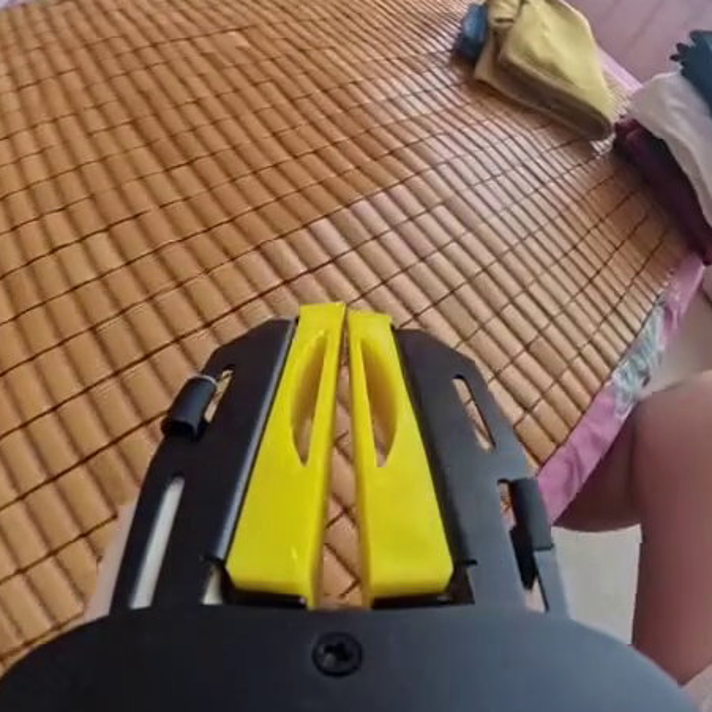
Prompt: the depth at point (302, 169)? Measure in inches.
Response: 17.9

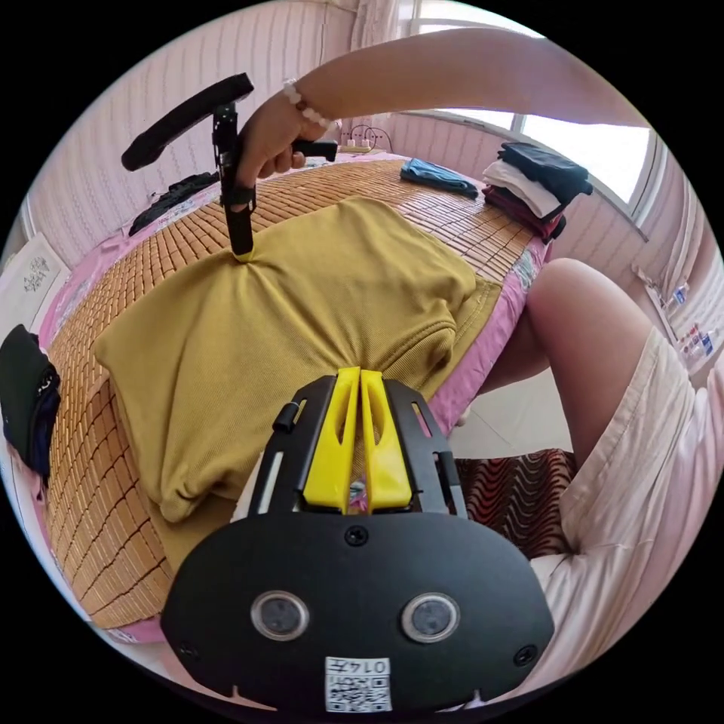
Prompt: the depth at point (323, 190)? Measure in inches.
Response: 20.5

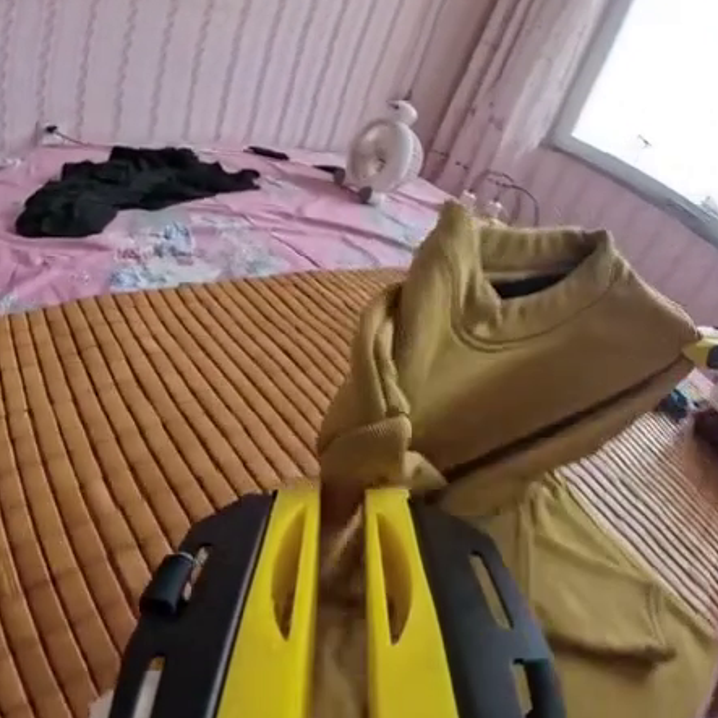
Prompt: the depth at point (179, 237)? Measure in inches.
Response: 36.9

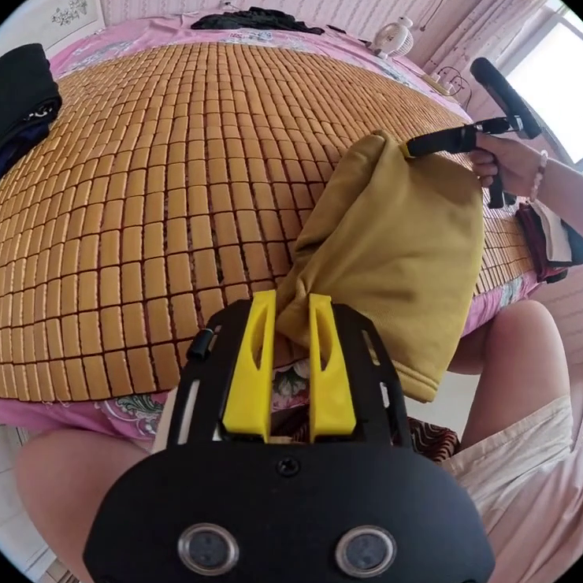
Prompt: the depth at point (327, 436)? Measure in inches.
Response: 2.4

